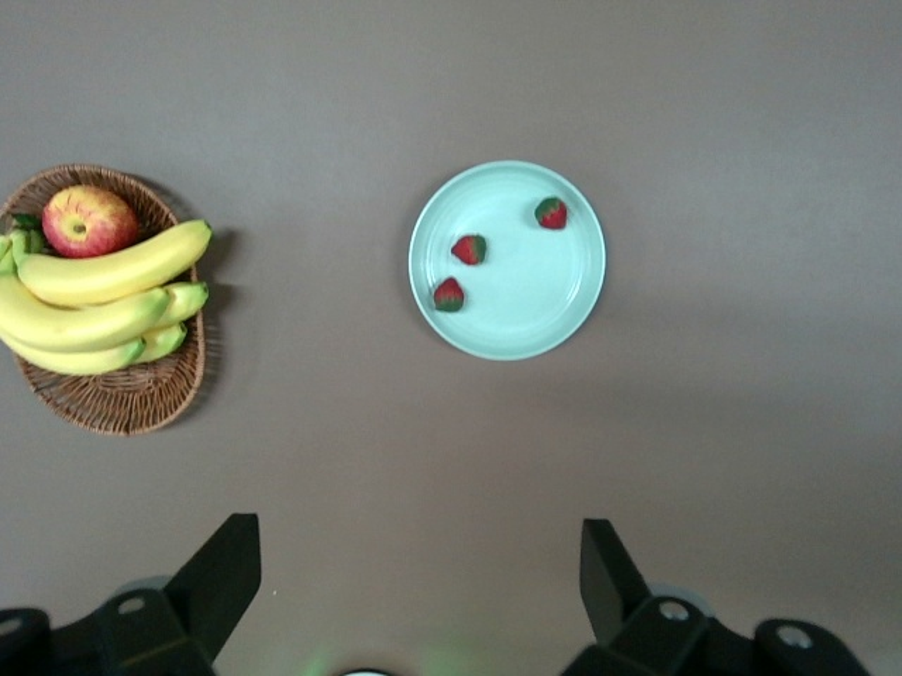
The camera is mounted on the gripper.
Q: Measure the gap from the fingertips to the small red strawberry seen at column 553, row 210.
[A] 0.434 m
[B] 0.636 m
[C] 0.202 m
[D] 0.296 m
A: A
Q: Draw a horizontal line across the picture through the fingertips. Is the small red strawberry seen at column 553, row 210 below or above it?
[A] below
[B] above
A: B
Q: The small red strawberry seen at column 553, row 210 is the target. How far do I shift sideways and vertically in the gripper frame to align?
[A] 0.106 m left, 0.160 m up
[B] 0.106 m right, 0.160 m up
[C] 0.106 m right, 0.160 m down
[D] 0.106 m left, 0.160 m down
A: B
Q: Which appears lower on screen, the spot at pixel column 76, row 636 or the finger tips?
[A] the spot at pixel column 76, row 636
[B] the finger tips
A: A
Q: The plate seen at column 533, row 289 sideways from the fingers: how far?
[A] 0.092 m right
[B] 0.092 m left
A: A
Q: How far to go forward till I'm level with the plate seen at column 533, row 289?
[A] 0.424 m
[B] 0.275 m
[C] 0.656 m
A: A
